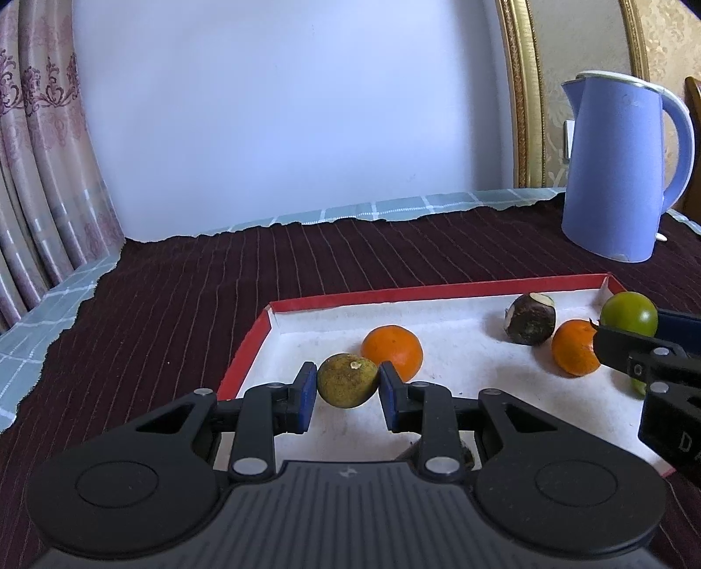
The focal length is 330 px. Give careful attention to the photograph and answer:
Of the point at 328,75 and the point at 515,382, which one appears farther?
the point at 328,75

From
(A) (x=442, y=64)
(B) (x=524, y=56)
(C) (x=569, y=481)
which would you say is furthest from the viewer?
(A) (x=442, y=64)

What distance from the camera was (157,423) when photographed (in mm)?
75

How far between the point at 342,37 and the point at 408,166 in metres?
0.359

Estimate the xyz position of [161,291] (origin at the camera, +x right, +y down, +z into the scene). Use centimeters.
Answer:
(-26.2, 0.0, 40.6)

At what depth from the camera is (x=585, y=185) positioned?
1.031ft

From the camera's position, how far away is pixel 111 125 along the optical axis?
72.7cm

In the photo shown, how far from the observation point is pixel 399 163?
29.51 inches

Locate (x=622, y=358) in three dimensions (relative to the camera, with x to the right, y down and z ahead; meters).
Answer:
(0.121, 0.029, 0.105)

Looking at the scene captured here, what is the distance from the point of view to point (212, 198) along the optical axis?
847 millimetres

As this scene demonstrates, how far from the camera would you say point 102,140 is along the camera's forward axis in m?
0.756

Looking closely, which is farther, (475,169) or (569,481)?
(475,169)

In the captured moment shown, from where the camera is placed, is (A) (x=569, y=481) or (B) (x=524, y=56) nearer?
(A) (x=569, y=481)

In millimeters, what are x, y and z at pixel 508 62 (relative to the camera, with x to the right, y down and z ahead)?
(328, -469, 490)

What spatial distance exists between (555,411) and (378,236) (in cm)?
31.8

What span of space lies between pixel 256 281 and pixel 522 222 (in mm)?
370

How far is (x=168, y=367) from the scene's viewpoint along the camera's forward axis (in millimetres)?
272

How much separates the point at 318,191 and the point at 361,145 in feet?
0.534

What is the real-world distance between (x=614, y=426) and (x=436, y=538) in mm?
200

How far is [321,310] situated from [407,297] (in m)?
0.070

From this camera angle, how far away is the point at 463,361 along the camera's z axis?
0.230 metres

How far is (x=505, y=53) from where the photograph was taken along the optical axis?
19.00 inches

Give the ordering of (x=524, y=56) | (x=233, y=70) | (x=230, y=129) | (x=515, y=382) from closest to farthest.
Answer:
(x=515, y=382) → (x=524, y=56) → (x=233, y=70) → (x=230, y=129)
